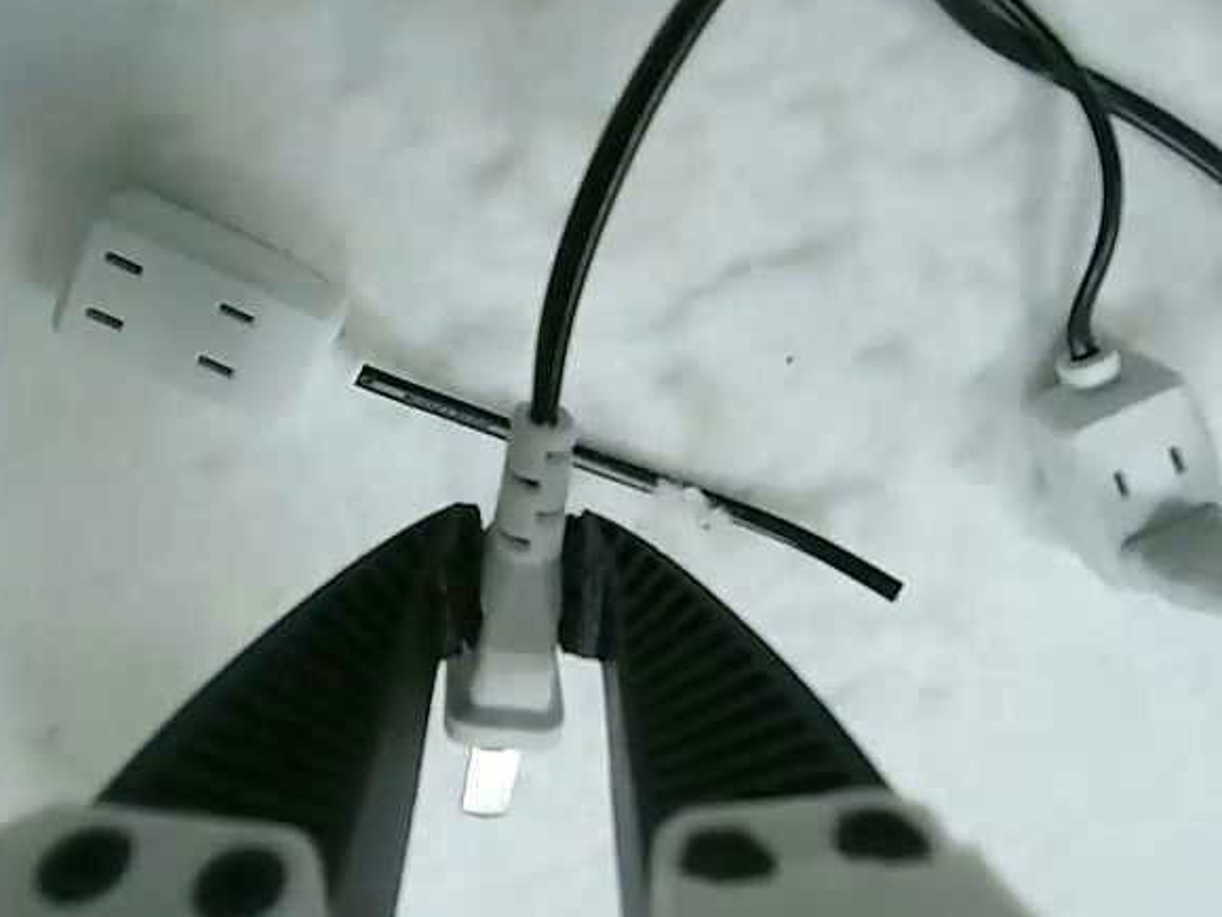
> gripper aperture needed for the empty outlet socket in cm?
roughly 3.3 cm
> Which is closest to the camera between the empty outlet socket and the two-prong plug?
the two-prong plug
